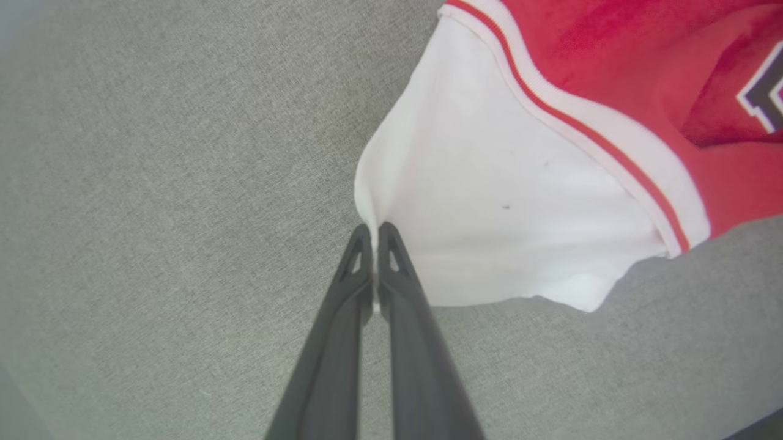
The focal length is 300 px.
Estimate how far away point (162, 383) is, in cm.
18.6
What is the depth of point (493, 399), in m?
0.17
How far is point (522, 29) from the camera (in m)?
0.14
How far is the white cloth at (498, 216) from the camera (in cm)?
15.0
